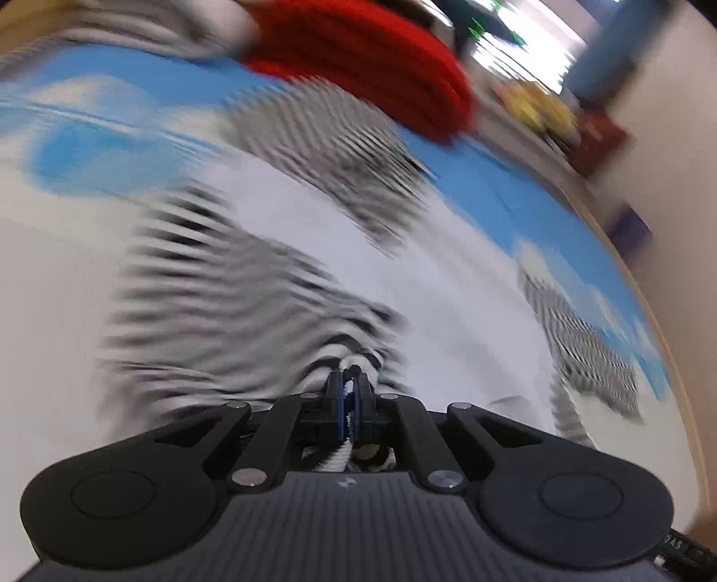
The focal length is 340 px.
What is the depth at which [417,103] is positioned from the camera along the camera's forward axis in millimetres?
687

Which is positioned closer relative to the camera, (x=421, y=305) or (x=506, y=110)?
(x=421, y=305)

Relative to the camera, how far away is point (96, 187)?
0.831 ft

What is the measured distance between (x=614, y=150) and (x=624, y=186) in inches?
7.19

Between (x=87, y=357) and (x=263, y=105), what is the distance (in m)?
0.369

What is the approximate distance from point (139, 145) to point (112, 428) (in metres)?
0.333

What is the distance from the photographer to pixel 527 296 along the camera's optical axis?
0.459 meters

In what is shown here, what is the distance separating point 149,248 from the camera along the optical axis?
0.238m

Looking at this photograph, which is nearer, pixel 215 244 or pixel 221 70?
pixel 215 244

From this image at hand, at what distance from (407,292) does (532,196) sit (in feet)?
2.664

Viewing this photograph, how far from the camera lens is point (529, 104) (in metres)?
1.104

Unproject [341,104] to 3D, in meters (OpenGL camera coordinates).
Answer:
(-0.013, 0.276, -0.413)

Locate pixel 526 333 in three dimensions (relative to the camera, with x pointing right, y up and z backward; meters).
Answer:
(0.224, -0.042, -0.380)

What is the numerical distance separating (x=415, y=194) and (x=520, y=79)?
4.621ft

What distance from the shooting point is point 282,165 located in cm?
35.5

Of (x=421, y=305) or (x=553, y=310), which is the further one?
(x=553, y=310)

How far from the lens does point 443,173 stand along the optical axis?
63.3 centimetres

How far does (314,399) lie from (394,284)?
0.224 metres

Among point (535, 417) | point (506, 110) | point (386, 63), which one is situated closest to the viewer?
point (535, 417)

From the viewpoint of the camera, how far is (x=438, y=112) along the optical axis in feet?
2.295

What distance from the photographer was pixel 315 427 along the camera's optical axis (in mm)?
95

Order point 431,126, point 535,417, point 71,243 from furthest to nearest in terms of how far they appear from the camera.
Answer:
point 431,126
point 535,417
point 71,243

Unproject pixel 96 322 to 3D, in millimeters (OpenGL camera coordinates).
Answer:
(-183, -16, -189)
